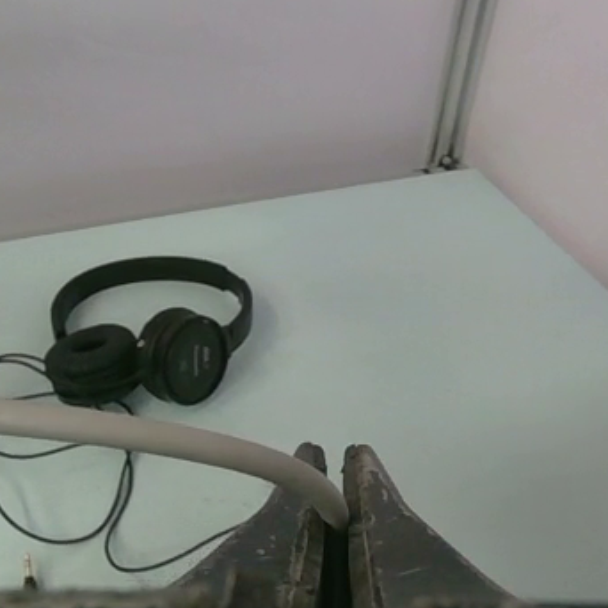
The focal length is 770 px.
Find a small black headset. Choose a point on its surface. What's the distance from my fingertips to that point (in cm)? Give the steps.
Where the fingertips would meet: at (334, 461), depth ≈ 14.9 cm
Small black headset: at (104, 363), depth ≈ 53.7 cm
Forward = object depth - fingertip depth = 53.7 - 14.9 = 38.8 cm
Right of the fingertips ≈ -16.4 cm
Down from the fingertips ≈ -2.2 cm
Straight-line distance = sqrt(forward^2 + right^2 + down^2) = sqrt(38.8^2 + (-16.4)^2 + (-2.2)^2) = 42.2 cm
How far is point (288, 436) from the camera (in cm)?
56.4
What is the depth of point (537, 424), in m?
0.598
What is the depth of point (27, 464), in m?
0.521
